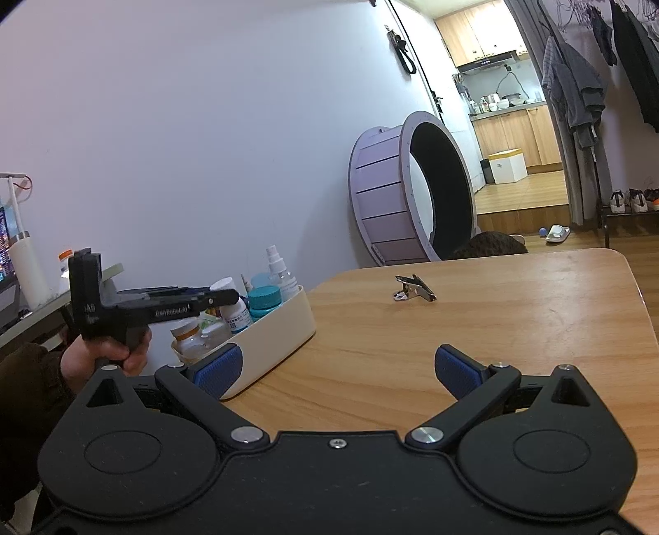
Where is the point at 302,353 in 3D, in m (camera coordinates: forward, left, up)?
(0.403, 0.048, -0.107)

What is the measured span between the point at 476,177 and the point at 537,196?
0.950 metres

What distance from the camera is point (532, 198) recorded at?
1.955 metres

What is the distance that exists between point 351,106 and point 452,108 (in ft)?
5.679

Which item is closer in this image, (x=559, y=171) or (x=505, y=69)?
(x=559, y=171)

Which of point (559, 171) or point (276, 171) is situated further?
point (559, 171)

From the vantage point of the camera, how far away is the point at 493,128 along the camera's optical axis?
113.72 inches

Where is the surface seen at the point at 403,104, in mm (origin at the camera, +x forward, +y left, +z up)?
(1897, -460, 1192)

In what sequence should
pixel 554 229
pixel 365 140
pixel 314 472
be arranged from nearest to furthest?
pixel 314 472 → pixel 365 140 → pixel 554 229

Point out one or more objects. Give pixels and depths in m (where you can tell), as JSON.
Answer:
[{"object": "purple wheel", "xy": [407, 206], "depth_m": 1.121}, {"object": "wooden table", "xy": [494, 329], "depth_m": 0.298}, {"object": "cream organizer box", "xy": [274, 346], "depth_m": 0.384}, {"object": "white cup", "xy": [26, 267]}, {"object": "metal clip", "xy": [414, 288], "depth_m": 0.456}, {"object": "orange-capped bottle", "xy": [65, 263]}]

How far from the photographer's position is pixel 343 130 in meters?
1.443

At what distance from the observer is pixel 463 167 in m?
1.589

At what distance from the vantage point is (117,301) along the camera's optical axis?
0.261 m

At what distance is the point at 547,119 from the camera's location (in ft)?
7.831

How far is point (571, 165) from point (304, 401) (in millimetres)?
1934

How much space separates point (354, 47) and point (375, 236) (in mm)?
1281

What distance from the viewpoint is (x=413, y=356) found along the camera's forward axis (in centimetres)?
31.5

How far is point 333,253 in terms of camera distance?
4.523ft
